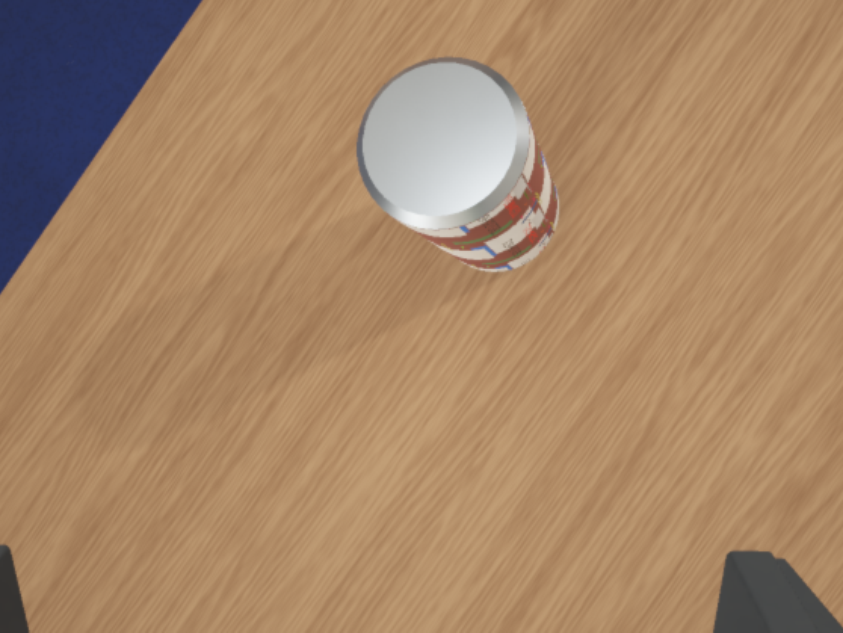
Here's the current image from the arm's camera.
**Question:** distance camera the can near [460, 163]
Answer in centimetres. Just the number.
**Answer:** 25

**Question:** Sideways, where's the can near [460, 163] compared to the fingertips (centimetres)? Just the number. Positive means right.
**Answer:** 1

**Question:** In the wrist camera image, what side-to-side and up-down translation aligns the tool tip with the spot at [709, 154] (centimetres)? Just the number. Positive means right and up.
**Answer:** [14, 2]

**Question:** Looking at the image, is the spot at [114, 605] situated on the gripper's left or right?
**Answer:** left

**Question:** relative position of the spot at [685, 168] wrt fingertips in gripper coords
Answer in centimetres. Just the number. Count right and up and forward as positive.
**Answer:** [12, 1, 28]

